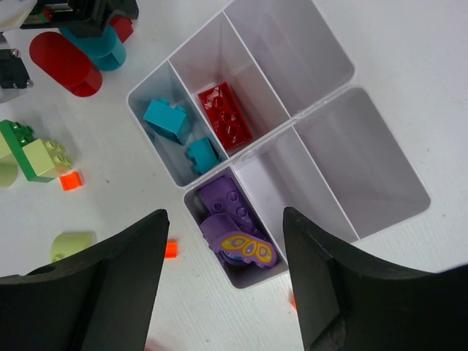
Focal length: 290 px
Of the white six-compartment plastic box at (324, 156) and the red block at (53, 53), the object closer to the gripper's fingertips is the white six-compartment plastic box.
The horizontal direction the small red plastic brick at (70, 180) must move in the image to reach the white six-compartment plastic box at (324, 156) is right.
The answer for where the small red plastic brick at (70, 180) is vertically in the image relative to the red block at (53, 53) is down.
